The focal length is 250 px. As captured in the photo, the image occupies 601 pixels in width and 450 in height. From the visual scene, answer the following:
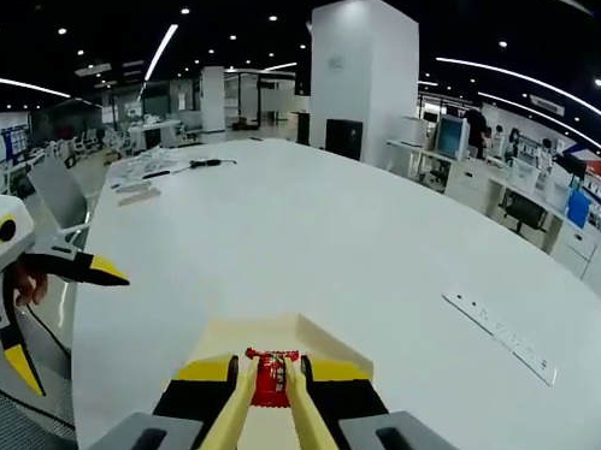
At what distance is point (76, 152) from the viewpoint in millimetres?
4253

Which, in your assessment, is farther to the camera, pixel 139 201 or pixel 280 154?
pixel 280 154

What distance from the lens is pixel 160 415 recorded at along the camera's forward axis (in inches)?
2.02

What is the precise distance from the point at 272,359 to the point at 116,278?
0.206 meters

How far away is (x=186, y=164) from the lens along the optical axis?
41.03 inches

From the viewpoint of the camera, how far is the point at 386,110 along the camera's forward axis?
8.674ft

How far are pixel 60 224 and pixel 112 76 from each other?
627.6 centimetres

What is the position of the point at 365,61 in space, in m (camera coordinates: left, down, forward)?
(-0.768, -1.818, 2.354)

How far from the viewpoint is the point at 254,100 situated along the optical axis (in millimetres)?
5473

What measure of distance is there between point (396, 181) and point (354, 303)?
2.585 feet

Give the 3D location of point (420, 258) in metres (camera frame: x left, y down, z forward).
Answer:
(-0.259, 0.065, 0.499)

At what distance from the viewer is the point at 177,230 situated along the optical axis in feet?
1.738

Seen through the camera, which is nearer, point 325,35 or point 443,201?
point 443,201

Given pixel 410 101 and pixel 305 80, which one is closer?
pixel 410 101

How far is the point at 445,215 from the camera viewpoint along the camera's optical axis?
727 mm

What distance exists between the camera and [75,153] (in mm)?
4144

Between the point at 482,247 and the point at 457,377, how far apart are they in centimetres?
45.4

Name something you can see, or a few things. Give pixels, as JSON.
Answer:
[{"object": "power strip", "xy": [499, 335]}]
